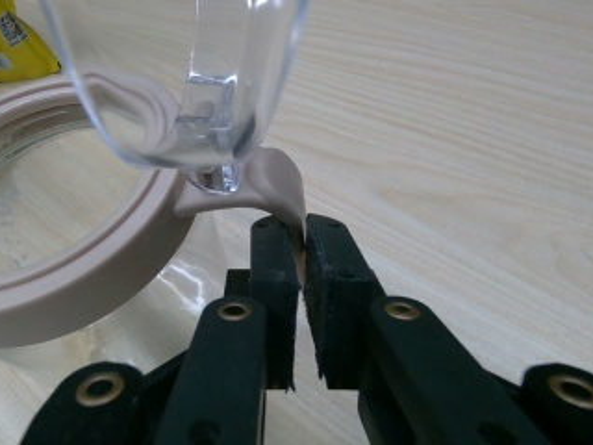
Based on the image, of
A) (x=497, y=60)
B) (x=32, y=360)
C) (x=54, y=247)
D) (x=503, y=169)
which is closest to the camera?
(x=32, y=360)

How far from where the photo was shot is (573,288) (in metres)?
0.170

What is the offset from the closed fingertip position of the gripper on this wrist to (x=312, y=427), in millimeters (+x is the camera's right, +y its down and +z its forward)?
(7, 65, 29)

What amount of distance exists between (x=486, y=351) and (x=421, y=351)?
111 mm

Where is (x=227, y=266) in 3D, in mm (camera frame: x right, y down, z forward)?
(-32, 20, 182)

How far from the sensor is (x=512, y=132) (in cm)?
22.5

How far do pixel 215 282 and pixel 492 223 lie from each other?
128 millimetres

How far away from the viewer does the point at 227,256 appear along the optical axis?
18.5 centimetres

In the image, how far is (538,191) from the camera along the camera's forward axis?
20.0 cm

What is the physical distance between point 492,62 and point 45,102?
262 mm

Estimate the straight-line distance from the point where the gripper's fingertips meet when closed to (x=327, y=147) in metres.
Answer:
0.123

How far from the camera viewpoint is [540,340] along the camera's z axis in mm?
158

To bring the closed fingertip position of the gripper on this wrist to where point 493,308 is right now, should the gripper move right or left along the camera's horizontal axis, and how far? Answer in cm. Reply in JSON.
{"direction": "right", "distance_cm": 7.9}

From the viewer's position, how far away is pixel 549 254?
0.180 meters

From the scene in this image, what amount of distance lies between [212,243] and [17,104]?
0.357 feet

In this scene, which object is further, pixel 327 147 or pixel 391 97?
pixel 391 97

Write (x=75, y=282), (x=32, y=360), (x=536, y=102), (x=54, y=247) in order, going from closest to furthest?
(x=75, y=282), (x=32, y=360), (x=54, y=247), (x=536, y=102)

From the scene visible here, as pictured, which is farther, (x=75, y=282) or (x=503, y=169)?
(x=503, y=169)

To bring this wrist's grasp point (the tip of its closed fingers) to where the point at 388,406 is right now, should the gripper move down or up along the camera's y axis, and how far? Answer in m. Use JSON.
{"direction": "down", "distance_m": 0.024}

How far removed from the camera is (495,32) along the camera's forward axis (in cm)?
28.5

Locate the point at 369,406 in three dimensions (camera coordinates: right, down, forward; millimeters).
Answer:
(13, 33, 74)

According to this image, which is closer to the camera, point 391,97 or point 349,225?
point 349,225

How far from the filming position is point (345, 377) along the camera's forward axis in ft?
0.258

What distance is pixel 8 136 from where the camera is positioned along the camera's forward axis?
3.67 inches

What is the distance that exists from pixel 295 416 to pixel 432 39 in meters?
0.258

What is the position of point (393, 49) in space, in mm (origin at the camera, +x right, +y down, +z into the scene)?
(66, -118, 280)

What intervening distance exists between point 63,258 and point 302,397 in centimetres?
10.9
